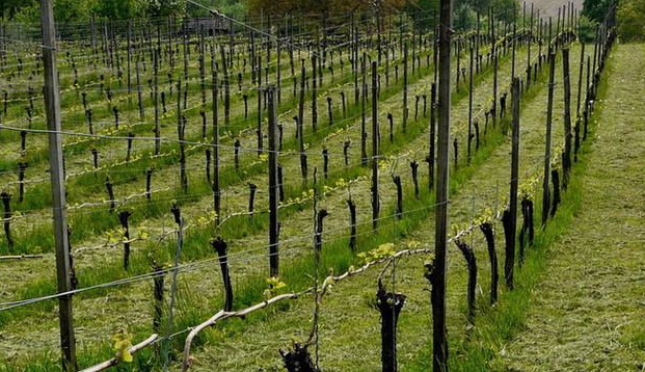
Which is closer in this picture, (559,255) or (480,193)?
(559,255)

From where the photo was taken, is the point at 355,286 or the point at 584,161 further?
the point at 584,161

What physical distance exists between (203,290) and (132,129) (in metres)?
9.15

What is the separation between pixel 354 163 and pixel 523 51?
19.6m

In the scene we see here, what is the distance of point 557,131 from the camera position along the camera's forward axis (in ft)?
53.8

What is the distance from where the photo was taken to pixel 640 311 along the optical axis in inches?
296

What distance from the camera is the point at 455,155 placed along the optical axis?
522 inches

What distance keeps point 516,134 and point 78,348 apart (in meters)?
4.18

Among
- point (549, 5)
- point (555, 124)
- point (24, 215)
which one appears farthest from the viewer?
point (549, 5)

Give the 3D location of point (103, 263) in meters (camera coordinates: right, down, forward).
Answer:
(-2.30, 0.81, 9.63)

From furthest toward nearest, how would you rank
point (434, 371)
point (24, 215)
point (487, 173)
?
point (487, 173) > point (24, 215) > point (434, 371)

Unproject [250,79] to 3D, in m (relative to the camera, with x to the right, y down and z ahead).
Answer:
(-1.73, -2.58, 22.05)

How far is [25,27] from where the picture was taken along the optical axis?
3567 centimetres

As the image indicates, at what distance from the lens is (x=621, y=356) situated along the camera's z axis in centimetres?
644

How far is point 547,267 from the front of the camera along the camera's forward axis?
29.4 feet

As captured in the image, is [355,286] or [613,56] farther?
[613,56]

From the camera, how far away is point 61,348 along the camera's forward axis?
6.55 m

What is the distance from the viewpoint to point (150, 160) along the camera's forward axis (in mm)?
14079

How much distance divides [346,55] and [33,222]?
17.1 m

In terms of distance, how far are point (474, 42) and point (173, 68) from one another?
25.5 ft

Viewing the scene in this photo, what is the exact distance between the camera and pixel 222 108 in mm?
19079

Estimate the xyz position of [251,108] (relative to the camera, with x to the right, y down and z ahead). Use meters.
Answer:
(-1.47, -1.61, 18.96)

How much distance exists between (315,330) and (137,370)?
1.82 m
